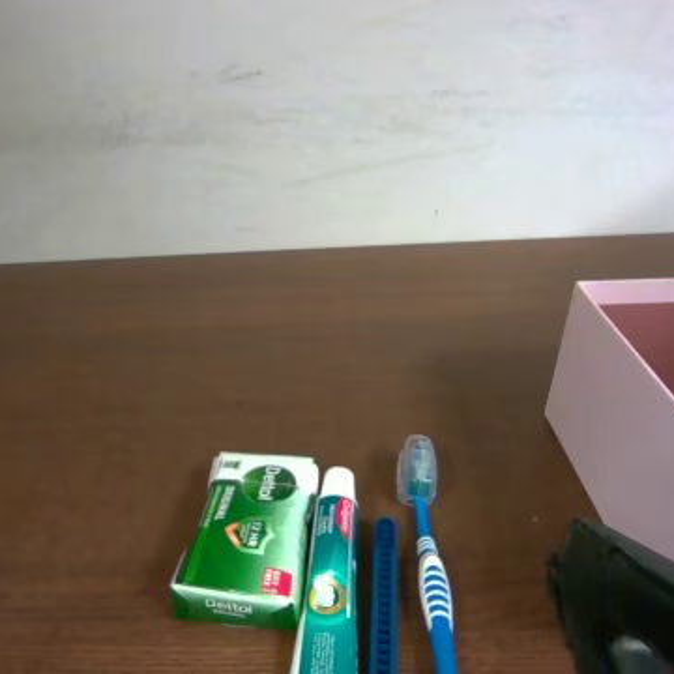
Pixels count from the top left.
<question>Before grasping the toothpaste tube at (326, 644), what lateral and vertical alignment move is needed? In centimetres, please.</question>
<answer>2.5 right / 14.9 down</answer>
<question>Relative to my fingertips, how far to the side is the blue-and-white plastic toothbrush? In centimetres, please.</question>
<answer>8.1 right</answer>
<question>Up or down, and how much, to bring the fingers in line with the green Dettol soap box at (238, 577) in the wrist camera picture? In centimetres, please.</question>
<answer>13.6 down</answer>
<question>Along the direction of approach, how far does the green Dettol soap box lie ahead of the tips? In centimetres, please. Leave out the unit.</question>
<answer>12.0</answer>
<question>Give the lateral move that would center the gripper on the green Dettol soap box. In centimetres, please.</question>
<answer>1.2 left</answer>
